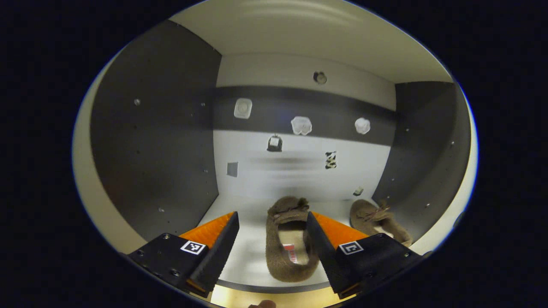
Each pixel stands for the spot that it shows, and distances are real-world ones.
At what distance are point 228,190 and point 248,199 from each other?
0.065 m

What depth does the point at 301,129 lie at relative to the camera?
28.6 cm

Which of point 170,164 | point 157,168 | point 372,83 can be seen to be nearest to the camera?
point 157,168

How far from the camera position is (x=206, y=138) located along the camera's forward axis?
10.76 inches

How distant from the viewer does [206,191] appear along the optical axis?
11.13 inches

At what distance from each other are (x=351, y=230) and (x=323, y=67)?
0.325m

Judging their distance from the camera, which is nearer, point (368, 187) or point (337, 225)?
point (337, 225)

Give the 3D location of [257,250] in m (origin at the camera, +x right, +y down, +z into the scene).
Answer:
(-0.029, 0.192, 0.187)

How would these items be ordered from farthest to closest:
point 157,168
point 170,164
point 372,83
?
point 372,83
point 170,164
point 157,168

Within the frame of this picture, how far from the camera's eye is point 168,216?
137 millimetres

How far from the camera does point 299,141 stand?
29.7 cm

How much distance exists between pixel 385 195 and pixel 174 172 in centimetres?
50.0

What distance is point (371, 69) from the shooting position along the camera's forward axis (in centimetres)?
20.9

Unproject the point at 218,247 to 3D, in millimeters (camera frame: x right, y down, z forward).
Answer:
(-40, 75, 70)

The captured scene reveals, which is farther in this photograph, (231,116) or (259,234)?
(231,116)

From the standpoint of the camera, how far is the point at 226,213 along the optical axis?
11.13 inches

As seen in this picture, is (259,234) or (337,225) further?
(259,234)

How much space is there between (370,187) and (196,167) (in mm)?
474

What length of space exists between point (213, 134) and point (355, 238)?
33.4cm

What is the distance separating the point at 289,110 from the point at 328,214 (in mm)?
299

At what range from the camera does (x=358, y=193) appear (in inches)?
13.69

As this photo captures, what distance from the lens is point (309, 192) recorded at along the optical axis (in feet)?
1.145

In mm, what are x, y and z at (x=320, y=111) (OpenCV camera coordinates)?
(100, -107, 268)
